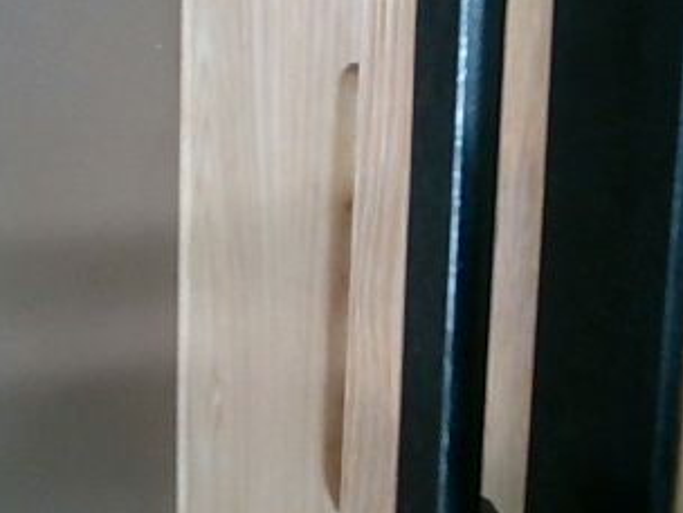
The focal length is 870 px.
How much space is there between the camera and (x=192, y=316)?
0.359m

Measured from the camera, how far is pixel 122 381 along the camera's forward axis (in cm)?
37.0

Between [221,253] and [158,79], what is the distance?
0.262ft

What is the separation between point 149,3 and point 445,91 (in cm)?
24.8

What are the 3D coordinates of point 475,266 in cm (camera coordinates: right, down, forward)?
(1.8, 0.1, 12.2)

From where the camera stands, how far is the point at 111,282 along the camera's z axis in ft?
1.173

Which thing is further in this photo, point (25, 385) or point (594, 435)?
point (25, 385)

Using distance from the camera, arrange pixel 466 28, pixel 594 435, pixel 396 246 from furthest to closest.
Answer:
pixel 396 246
pixel 594 435
pixel 466 28

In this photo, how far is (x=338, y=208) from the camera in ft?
0.769

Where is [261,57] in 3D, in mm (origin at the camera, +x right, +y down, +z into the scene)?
(-25, -63, 273)

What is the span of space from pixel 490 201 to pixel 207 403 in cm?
24.7

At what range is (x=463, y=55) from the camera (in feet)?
0.382

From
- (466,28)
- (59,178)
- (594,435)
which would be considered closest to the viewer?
(466,28)

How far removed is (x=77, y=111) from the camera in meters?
0.333

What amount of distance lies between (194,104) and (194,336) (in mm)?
95

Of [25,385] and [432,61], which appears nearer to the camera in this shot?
[432,61]

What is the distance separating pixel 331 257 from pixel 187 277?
13.8cm

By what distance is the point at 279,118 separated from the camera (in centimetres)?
26.4

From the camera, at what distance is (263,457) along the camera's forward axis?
29.6 centimetres

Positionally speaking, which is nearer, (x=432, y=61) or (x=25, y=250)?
(x=432, y=61)

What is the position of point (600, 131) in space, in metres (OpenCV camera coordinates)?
(0.040, -0.020, 0.140)

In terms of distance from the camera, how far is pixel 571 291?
0.486ft

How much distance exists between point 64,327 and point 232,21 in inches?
5.79
